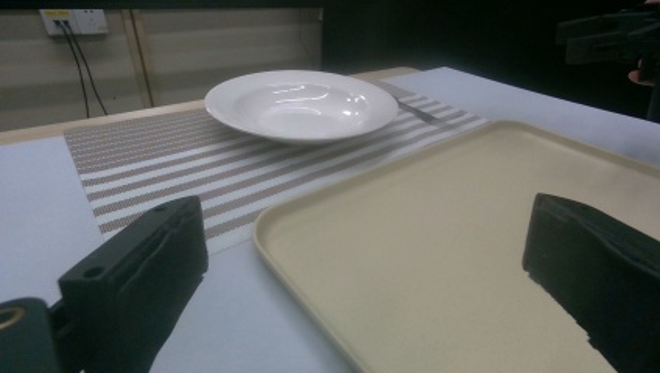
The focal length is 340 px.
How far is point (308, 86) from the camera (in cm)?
44.9
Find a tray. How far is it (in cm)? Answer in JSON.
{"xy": [393, 249], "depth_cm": 23.3}
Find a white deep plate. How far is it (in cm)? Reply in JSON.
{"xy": [294, 106], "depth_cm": 43.0}
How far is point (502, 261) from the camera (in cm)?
23.0
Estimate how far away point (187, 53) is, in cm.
140.4
